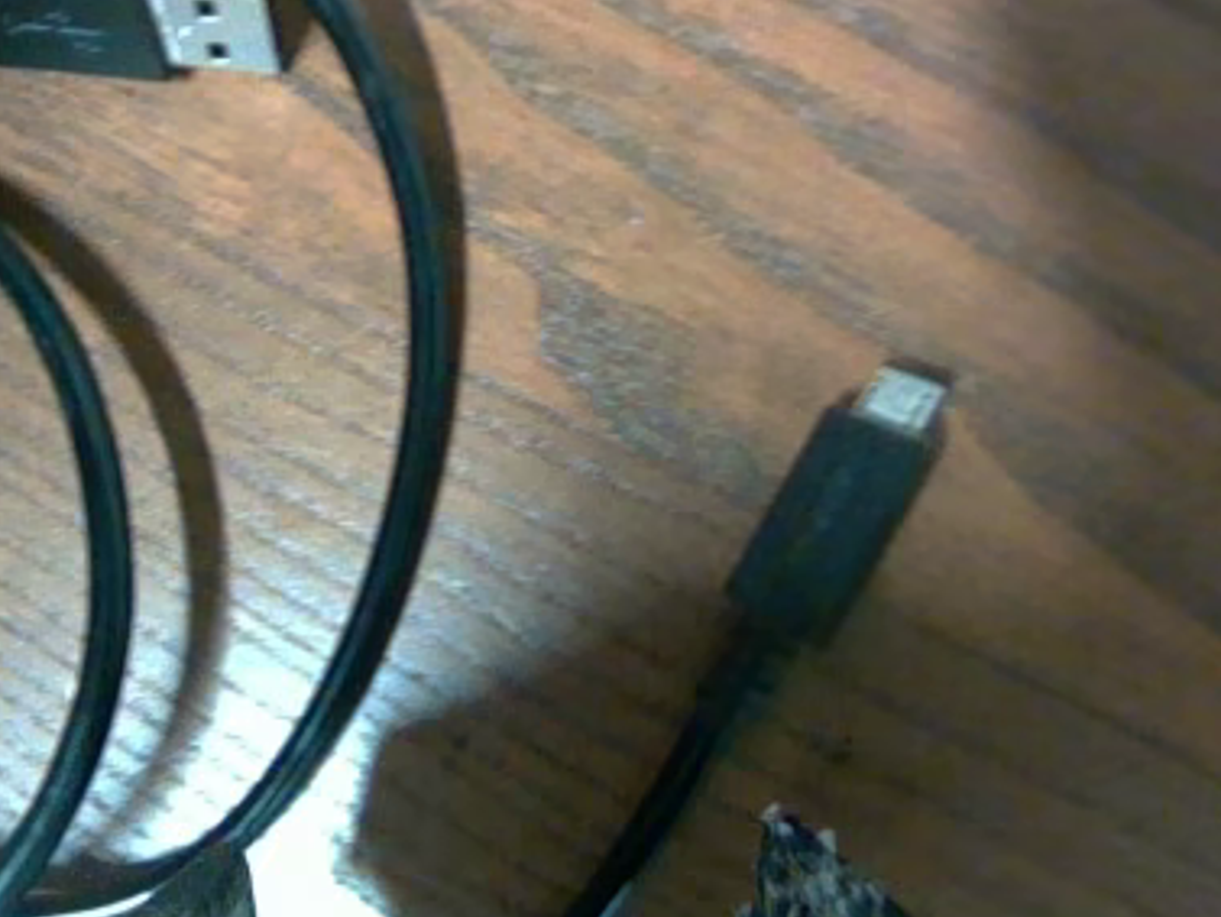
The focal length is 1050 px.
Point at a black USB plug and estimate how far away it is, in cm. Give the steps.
Pixel: (853, 484)
Edges: (764, 640), (916, 372)
Size in the image = √((916 − 764)² + (640 − 372)²) = 308 px
Real size ≈ 3.0 cm
Distance = focal length × real size / size in the image = 1050 × 3.0 / 308 = 10.2 cm
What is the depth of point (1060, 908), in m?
0.100
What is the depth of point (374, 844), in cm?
11.2
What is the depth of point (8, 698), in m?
0.120
